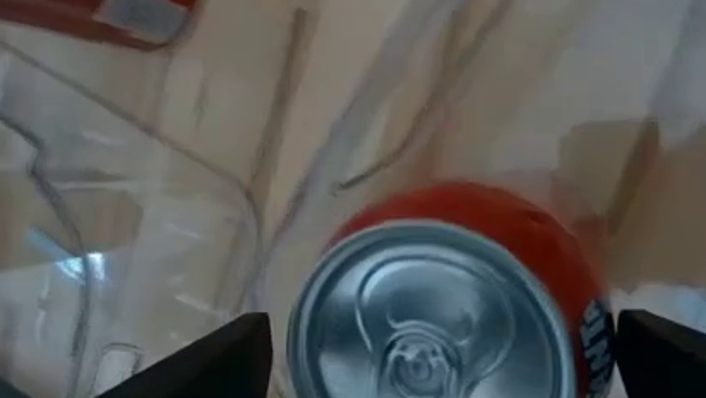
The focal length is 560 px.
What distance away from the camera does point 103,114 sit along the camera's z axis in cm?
29.6

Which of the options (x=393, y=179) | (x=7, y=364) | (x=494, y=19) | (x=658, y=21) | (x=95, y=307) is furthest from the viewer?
(x=7, y=364)

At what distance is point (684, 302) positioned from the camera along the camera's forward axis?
0.19m

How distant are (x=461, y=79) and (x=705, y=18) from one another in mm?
86

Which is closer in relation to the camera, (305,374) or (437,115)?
(305,374)

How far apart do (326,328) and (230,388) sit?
27 millimetres

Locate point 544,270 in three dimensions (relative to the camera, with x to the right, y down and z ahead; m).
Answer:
(0.033, 0.012, 0.093)

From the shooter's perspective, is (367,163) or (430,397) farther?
(367,163)

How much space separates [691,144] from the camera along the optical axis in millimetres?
188

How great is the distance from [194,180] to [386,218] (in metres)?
0.19

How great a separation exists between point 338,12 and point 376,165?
0.215 ft

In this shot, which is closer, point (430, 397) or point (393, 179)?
point (430, 397)

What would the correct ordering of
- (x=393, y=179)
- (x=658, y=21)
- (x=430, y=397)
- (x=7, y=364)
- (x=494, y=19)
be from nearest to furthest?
(x=430, y=397)
(x=658, y=21)
(x=494, y=19)
(x=393, y=179)
(x=7, y=364)

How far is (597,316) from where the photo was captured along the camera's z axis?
0.323 ft

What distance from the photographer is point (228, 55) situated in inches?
10.35

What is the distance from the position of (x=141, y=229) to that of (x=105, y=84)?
0.07m

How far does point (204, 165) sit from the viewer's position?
27.3 cm

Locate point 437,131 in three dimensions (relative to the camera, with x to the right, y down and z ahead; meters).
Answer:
(0.035, -0.027, 0.226)

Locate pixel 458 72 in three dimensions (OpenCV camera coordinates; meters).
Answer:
(0.042, -0.049, 0.220)

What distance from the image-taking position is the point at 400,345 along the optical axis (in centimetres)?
10.2

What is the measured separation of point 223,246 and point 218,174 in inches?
1.36

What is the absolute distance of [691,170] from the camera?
0.620 ft

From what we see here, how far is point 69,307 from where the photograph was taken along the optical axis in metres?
0.32
